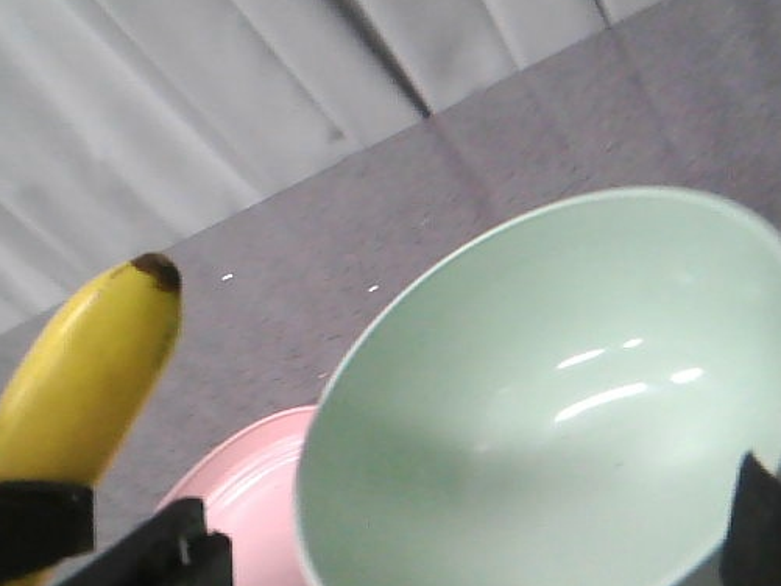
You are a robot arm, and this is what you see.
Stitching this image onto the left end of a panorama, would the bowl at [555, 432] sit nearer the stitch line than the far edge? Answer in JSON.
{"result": "yes"}
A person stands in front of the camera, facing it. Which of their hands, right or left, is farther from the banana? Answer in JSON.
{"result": "left"}
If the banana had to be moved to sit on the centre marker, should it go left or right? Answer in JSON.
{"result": "right"}
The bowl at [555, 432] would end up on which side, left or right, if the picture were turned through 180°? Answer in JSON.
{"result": "left"}
